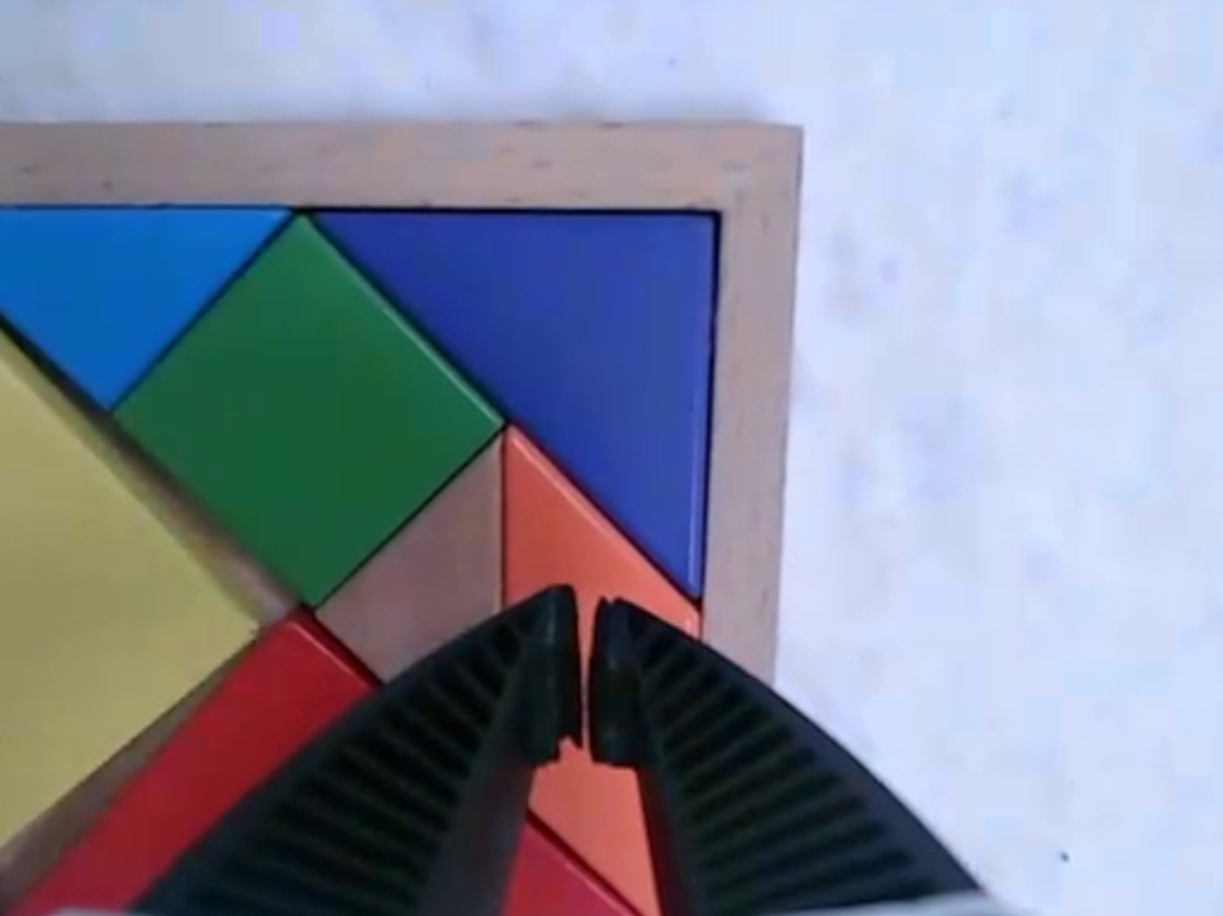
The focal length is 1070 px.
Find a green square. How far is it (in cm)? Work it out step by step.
Location: (305, 415)
Opposite edges: (206, 314), (408, 516)
Apparent size = sqrt((408 - 206)^2 + (516 - 314)^2) = 286 px
True size ≈ 3.4 cm
Depth = focal length * true size / apparent size = 1070 * 3.4 / 286 = 12.7 cm
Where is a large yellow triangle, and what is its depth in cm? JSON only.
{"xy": [36, 612], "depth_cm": 13.7}
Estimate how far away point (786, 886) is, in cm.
8.3
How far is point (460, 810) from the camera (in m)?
0.093
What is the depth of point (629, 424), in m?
0.132
